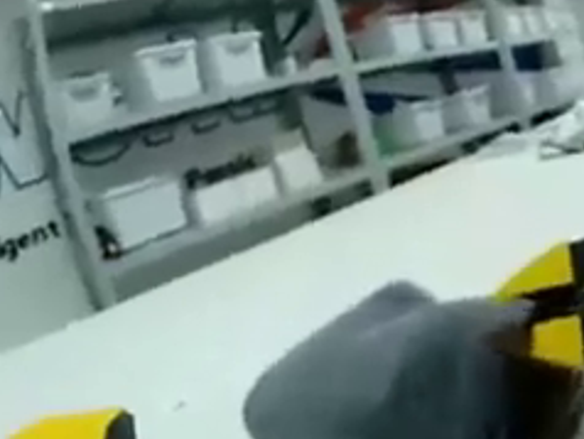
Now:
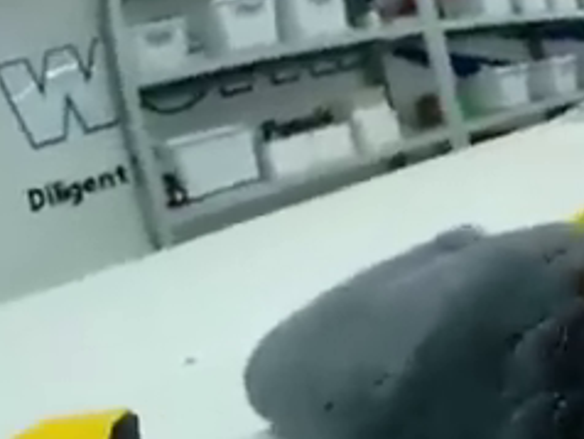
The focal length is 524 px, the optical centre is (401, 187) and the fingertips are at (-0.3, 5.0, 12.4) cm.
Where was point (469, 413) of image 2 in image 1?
[436, 422]
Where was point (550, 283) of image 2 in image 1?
[486, 338]
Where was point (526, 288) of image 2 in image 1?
[470, 342]
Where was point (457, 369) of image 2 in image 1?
[429, 395]
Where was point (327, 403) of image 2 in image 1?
[330, 425]
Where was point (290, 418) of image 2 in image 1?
out of view
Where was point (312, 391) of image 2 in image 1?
[310, 418]
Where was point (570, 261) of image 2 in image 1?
[488, 323]
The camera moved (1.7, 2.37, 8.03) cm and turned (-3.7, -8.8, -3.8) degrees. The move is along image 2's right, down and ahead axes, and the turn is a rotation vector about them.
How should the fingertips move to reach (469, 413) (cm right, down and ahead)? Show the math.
In image 1: (436, 422)
Lens distortion: too large to triangulate
Estimated depth ≈ 13.5 cm
Right of the camera ≈ 1.9 cm
Down from the camera ≈ 6.3 cm
Offset = (right, down, depth) - fingertips = (1.9, 6.3, 13.5) - (-0.3, 5.0, 12.4) = (2.2, 1.3, 1.1) cm
Is that point where the fingertips would close? maybe
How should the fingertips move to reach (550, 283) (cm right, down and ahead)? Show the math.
In image 1: (486, 338)
Lens distortion: too large to triangulate
Estimated depth ≈ 13.0 cm
Right of the camera ≈ 3.9 cm
Down from the camera ≈ 2.5 cm
Offset = (right, down, depth) - fingertips = (3.9, 2.5, 13.0) - (-0.3, 5.0, 12.4) = (4.2, -2.5, 0.6) cm
Is that point where the fingertips would close? no
